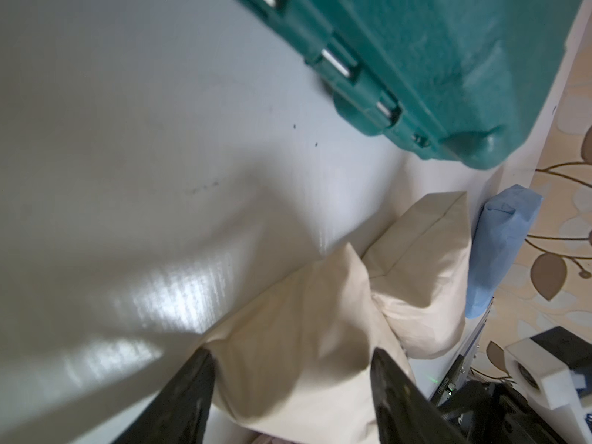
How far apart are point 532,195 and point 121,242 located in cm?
39.3

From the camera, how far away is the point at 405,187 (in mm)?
159

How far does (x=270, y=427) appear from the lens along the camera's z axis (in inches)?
3.41

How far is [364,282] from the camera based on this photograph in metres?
0.102

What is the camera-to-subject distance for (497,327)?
0.690 metres

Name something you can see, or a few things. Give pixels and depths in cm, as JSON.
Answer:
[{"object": "blue sleeve", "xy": [494, 246], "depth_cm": 29.6}]

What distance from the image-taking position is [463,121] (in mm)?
77

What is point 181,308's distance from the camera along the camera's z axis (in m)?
0.084

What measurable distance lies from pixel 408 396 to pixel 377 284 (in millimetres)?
60

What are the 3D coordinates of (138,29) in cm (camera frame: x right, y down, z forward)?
(-3.6, -4.1, 5.6)

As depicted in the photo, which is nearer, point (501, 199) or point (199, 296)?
point (199, 296)

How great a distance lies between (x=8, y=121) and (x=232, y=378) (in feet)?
0.285

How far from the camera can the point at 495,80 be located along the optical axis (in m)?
0.063

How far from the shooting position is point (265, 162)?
0.288 feet

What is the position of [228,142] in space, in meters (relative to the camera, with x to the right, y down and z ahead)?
(-0.021, -0.023, 0.077)

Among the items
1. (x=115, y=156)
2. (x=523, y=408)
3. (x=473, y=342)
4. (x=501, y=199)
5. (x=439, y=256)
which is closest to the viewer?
(x=115, y=156)

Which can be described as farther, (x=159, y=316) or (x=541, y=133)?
(x=541, y=133)

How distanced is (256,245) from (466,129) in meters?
0.081
